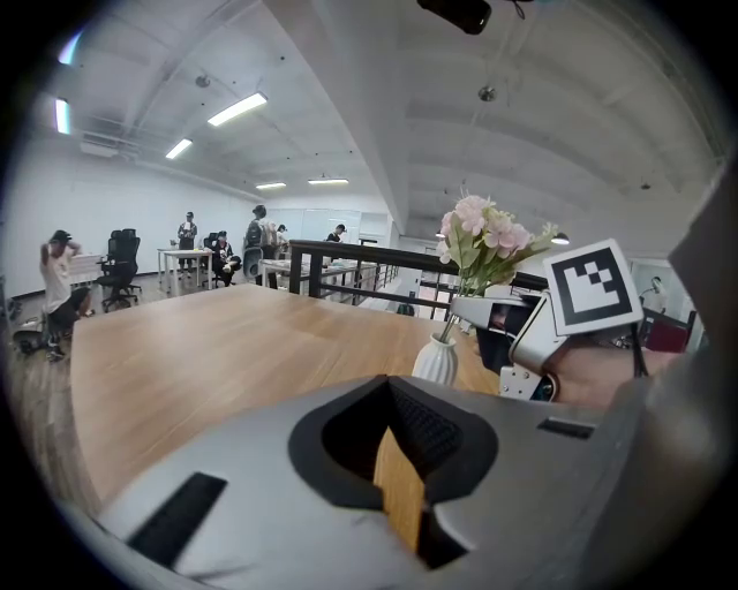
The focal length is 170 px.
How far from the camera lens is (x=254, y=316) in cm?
47.0

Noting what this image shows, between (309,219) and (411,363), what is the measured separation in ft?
17.004

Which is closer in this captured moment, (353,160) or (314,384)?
(314,384)

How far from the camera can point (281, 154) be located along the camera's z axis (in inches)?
139.79

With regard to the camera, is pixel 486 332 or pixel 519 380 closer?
pixel 519 380

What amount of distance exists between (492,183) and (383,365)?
5.435 metres

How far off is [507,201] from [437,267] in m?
5.758

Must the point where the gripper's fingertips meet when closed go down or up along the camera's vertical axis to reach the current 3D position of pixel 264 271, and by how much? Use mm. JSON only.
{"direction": "up", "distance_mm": 318}

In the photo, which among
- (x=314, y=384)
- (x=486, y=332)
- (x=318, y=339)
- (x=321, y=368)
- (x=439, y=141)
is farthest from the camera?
(x=439, y=141)

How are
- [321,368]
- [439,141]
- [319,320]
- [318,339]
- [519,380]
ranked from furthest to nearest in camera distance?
[439,141]
[319,320]
[318,339]
[321,368]
[519,380]

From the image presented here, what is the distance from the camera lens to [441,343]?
0.710ft

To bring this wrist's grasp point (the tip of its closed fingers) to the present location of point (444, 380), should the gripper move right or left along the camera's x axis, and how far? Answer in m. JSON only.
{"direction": "right", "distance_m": 0.083}

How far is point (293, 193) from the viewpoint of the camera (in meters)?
4.604

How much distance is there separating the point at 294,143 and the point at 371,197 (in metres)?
2.447

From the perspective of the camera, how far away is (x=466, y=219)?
195 mm

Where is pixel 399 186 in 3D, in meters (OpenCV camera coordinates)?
(0.479, -2.222, 3.262)

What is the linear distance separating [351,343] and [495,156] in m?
4.476

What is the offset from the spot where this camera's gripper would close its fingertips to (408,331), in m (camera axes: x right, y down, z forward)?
(0.097, 0.071, 0.441)

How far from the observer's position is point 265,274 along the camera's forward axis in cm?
193.3

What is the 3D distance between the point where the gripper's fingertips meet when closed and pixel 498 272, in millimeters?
203

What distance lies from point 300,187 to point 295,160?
2.623 feet

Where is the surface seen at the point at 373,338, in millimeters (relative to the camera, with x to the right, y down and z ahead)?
(-9, 126, 475)

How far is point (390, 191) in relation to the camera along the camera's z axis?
269.4 cm

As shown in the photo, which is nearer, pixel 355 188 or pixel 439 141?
pixel 439 141

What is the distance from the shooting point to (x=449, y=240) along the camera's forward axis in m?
0.228

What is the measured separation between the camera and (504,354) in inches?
6.30

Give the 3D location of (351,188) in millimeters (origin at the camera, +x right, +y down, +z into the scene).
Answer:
(-718, -2981, 4486)
